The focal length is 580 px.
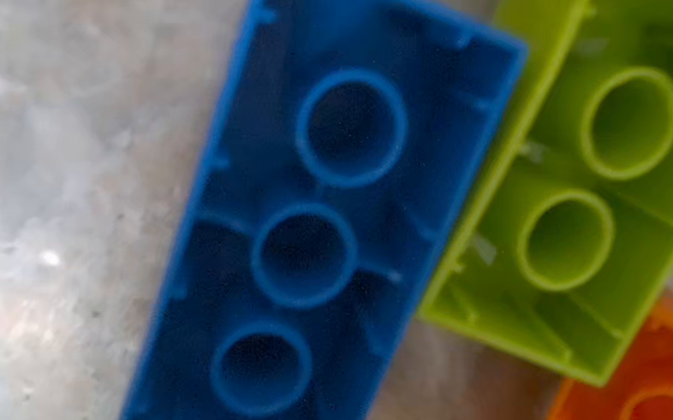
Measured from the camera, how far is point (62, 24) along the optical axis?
0.08 metres

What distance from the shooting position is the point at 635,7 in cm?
7.6

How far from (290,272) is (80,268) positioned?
0.04 m

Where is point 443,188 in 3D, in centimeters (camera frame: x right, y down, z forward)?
(1.3, -0.3, 7.3)

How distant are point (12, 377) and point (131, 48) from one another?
0.178 feet

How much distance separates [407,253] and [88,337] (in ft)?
0.18

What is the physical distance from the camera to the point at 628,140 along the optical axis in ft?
0.25

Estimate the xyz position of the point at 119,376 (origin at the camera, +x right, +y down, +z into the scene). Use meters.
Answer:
(-0.037, 0.026, 0.097)

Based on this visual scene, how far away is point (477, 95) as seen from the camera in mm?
70

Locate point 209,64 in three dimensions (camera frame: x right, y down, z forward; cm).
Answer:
(-1.9, -2.0, 8.3)

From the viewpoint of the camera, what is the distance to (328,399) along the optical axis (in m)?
0.09

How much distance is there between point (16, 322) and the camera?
0.297ft

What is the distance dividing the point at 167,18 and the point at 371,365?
0.05 metres

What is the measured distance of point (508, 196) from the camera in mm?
78

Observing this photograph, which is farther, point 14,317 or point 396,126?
point 14,317

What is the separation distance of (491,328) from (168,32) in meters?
0.06

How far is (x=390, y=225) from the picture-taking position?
82mm

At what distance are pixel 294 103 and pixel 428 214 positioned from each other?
0.02m

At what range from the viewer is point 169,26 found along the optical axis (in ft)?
0.26
